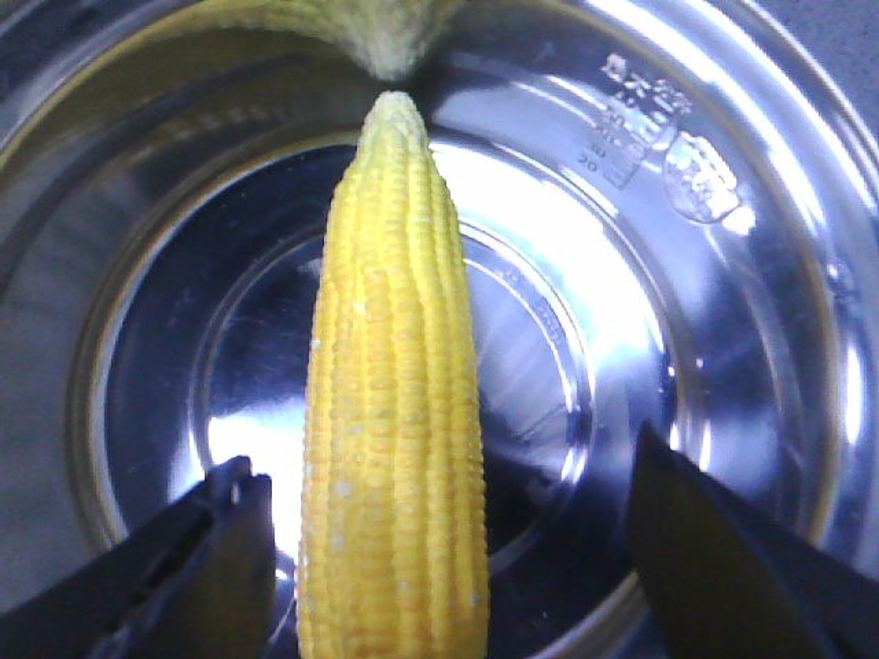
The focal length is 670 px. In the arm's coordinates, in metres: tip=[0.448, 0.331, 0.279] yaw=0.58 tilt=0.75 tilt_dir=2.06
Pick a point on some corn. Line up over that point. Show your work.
Corn: pixel (392, 580)
Where the gripper would land: (433, 526)
Error right in the image: about -0.010 m
Error up in the image: about -0.012 m
Image right, in the arm's axes = (cos(yaw), sin(yaw)) = (cos(0.58), sin(0.58)) = (0.836, 0.548)
Image up, in the arm's axes = (-sin(yaw), cos(yaw)) = (-0.548, 0.836)
Move = error right * image right + error up * image up = -0.010 * (0.836, 0.548) + (-0.012) * (-0.548, 0.836) = (-0.002, -0.016) m
New position = tip + move = (0.448, 0.331) + (-0.002, -0.016) = (0.446, 0.315) m
Distance to move = sqrt((-0.002)^2 + (-0.016)^2) = 0.016 m
Lined up before the move (within 0.02 m)? 0.016 < 0.02, so yes
